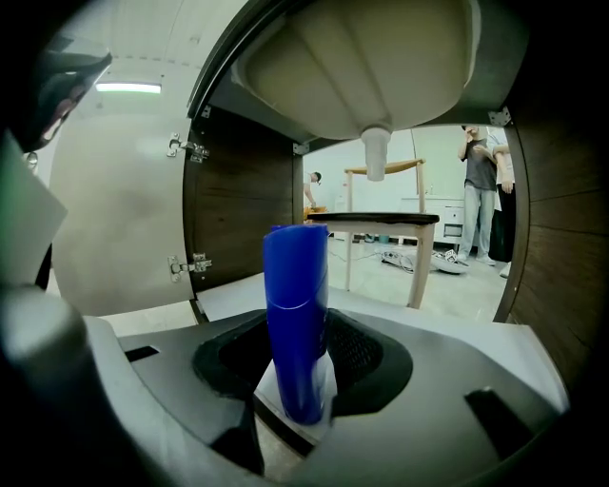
pixel (420, 165) z distance from camera (mm): 444
range to the open dark wooden under-sink cabinet at (242, 220) (mm): 389
the tall blue plastic bottle at (297, 284)–pixel (288, 251) distance (mm): 18
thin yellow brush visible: No.
